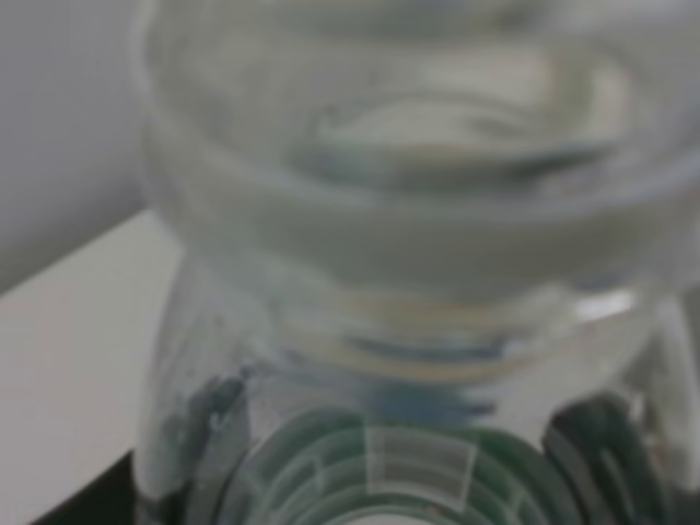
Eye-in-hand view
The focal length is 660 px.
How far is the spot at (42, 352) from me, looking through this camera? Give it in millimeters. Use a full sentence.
The distance from the camera to the spot at (42, 352) is 226 mm.
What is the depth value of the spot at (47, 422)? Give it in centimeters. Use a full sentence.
From where the picture was taken, the spot at (47, 422) is about 20.4 cm away.
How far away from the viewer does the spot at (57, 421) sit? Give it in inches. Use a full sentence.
Looking through the camera, the spot at (57, 421) is about 8.0 in away.
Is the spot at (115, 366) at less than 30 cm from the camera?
Yes.
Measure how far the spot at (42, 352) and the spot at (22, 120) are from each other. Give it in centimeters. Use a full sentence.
Between the spot at (42, 352) and the spot at (22, 120), the distance is 12.3 cm.
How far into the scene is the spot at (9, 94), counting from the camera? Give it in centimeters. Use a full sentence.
From the lens, the spot at (9, 94) is about 28.9 cm away.
